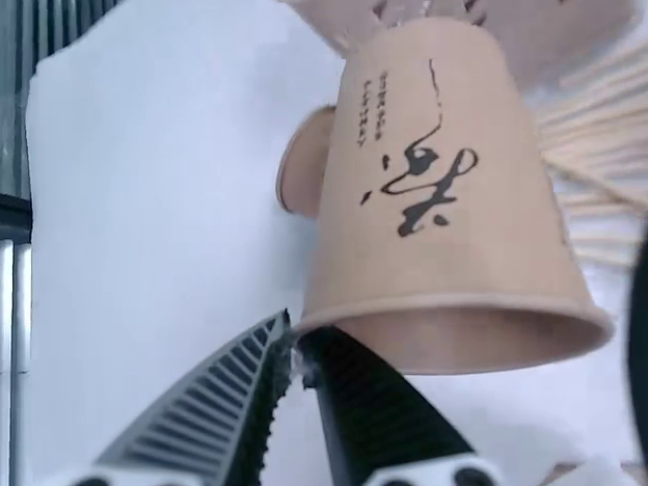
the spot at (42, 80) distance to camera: 56.2 cm
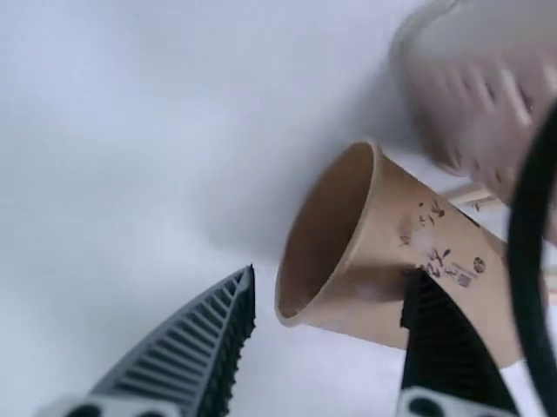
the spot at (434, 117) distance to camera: 15.5 cm
